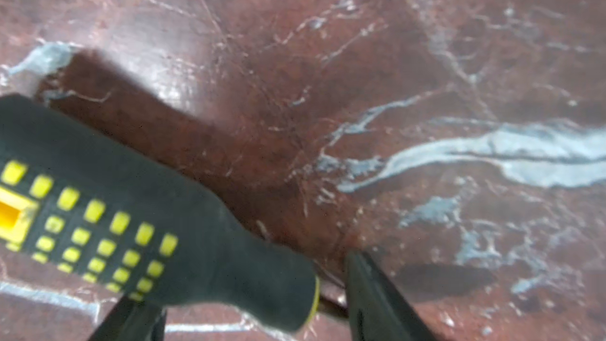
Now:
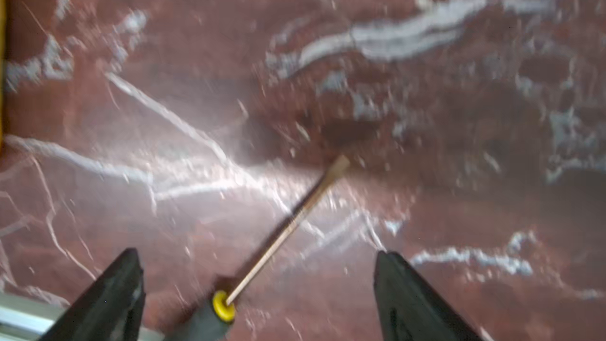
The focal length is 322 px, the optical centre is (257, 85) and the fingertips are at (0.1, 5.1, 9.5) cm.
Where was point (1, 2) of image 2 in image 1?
out of view
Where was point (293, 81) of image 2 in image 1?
[363, 202]
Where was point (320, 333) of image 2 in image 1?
out of view
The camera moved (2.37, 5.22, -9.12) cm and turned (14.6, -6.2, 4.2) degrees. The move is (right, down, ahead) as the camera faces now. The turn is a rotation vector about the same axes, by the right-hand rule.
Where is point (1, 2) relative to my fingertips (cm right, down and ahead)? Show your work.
Match in image 1: out of view, so can't triangulate
Depth ≈ 18.0 cm
Right of the camera ≈ -14.3 cm
Down from the camera ≈ -4.4 cm
Offset = (right, down, depth) - fingertips = (-14.3, -4.4, 18.0) - (0.1, 5.1, 9.5) = (-14.4, -9.5, 8.5) cm
Between the fingers? no
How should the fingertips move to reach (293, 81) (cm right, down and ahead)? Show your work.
Match in image 1: (363, 202)
Lens distortion: small
Without the rotation = (363, 202) rotated by (-14.6, 6.2, -4.2) degrees = (435, 304)
Parallax in y = 304 - 81 = 223 px
Pixels from centre = 304 - 85 = 219 px
Depth = (focal length * move down - pixels from centre * move ahead) / parallax = (322 * 5.22 - 219 * (-9.12)) / 223 = (1680.84 - (-1997.28)) / 223 = 3678.12 / 223 = 16.5 cm
Right of the camera = (x - centre x) * depth / focal length = (293 - 257) * 16.5 / 322 = 1.8 cm
Down from the camera = (y - centre y) * depth / focal length = (81 - 85) * 16.5 / 322 = -0.2 cm
Offset = (right, down, depth) - fingertips = (1.8, -0.2, 16.5) - (0.1, 5.1, 9.5) = (1.7, -5.3, 7.0) cm
Between the fingers? no
